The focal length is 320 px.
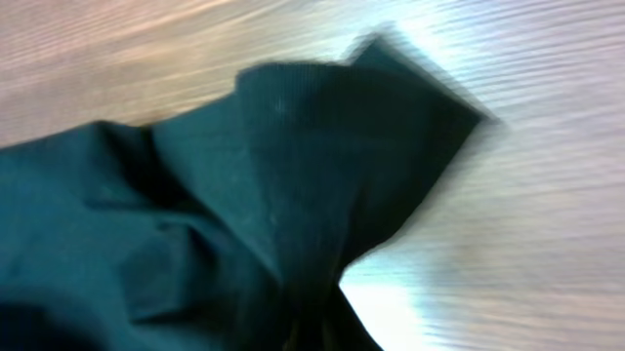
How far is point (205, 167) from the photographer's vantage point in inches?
9.11

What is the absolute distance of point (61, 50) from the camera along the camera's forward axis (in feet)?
0.854

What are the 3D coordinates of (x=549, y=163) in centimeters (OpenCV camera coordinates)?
(13.8, -0.6, 18.1)

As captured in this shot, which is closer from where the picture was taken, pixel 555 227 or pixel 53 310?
pixel 555 227

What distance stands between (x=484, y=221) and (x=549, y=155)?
5.2 centimetres

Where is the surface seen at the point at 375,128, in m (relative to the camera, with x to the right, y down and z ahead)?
(0.038, -0.026, 0.182)

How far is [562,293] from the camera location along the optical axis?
19.0cm

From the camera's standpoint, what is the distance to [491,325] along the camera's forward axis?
204mm

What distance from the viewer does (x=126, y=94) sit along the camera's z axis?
25.0cm

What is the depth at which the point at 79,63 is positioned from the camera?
0.258 metres

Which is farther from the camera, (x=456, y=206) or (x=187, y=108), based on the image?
(x=187, y=108)

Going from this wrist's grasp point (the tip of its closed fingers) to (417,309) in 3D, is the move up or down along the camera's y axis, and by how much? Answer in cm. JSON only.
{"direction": "down", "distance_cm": 5.8}

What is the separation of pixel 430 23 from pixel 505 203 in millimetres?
117

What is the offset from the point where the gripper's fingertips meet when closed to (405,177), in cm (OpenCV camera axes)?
(5.7, -3.3, 9.4)

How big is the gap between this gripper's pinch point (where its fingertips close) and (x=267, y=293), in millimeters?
149

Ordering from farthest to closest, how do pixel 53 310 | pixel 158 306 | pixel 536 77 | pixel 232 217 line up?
pixel 53 310 → pixel 158 306 → pixel 232 217 → pixel 536 77

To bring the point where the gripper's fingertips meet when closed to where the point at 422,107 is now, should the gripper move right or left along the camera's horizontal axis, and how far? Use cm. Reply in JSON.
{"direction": "right", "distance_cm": 6.7}

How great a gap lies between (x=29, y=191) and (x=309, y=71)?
27.0 cm

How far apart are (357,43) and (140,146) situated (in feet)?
0.584

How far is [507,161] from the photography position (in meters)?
0.187

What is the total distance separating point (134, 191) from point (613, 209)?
315mm

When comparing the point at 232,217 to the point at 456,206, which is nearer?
the point at 456,206

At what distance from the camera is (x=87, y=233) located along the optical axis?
0.267 m

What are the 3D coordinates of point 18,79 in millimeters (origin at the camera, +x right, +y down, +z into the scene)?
(-258, -84, 278)

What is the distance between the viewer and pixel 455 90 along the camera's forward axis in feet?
0.617

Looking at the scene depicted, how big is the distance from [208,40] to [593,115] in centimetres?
24.2

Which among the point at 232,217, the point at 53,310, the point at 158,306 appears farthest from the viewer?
the point at 53,310
